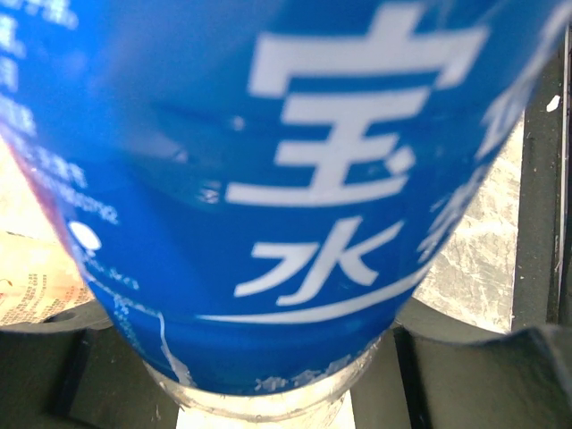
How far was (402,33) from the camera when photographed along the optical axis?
36mm

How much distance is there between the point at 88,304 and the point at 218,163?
2.56 inches

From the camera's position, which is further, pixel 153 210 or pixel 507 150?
pixel 507 150

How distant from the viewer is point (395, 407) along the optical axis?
76mm

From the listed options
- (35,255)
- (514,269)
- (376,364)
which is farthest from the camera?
(514,269)

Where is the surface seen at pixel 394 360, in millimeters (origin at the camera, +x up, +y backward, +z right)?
(-30, -73, 23)

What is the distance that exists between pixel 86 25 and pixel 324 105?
0.086 ft

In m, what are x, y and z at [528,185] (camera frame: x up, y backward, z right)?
(0.023, -0.250, 0.176)

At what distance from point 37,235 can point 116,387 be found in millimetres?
330

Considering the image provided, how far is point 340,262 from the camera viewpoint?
52 mm

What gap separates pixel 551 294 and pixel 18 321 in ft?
1.05

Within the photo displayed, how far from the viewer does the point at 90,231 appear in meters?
0.05

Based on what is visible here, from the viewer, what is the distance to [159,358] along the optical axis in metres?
0.07

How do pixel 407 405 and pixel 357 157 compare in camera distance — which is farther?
pixel 407 405

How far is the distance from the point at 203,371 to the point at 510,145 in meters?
0.28

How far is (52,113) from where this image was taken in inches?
1.61

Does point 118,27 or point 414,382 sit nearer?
point 118,27

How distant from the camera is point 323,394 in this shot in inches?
3.24

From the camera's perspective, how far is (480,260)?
0.784 feet

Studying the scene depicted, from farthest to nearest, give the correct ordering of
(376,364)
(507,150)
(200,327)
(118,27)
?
(507,150), (376,364), (200,327), (118,27)

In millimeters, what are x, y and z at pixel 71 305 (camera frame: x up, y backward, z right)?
(-54, -210, -130)

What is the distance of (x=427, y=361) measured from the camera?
5.9 cm
